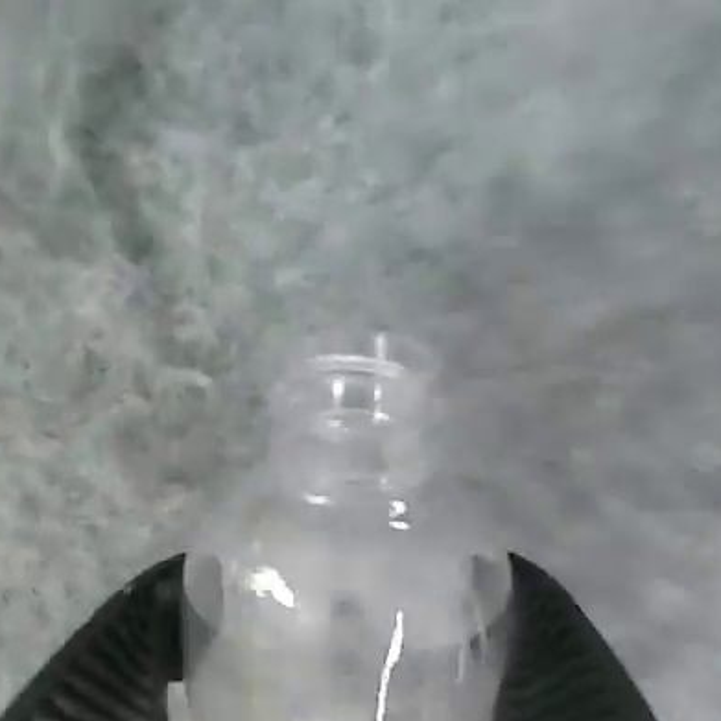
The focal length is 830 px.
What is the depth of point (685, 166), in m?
0.11
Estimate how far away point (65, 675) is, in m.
0.10
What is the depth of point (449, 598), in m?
0.13
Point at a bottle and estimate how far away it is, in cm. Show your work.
Position in the image: (349, 579)
Edge pixels: (186, 606), (507, 612)
Size in the image = sqrt((507 - 186)^2 + (612 - 606)^2) = 321 px
True size: about 4.5 cm
Distance from the camera = focal length * true size / size in the image = 830 * 4.5 / 321 = 11.6 cm
